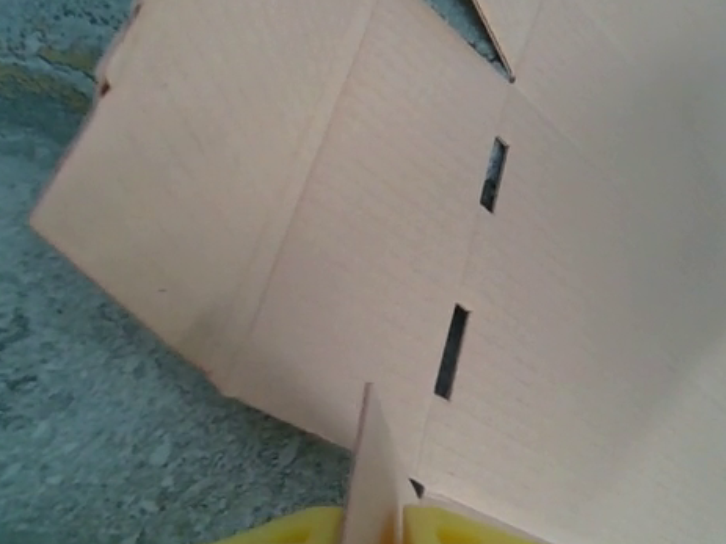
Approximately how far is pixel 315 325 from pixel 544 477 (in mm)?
72

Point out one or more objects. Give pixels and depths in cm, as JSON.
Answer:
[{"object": "paper box", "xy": [591, 245], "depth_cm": 16.7}]

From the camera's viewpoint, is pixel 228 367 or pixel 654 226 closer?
pixel 228 367

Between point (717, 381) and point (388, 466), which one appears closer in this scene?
point (388, 466)

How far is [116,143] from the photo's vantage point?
0.097m

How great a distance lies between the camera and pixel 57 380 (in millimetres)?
89

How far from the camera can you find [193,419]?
99mm

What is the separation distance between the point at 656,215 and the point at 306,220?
12.2 centimetres

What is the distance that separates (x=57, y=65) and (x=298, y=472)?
77 mm

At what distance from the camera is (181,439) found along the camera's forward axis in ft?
0.321

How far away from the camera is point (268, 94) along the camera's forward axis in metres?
0.116

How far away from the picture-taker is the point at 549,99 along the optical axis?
0.540ft

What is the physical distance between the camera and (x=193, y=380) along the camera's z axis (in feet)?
0.329

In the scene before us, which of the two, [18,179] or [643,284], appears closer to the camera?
[18,179]

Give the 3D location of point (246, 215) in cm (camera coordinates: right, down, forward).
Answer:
(-2.1, -1.0, 11.0)

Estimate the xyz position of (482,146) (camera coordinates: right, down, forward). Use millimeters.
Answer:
(28, -29, 147)

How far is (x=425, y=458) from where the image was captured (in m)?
0.125

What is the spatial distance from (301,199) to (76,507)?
64mm
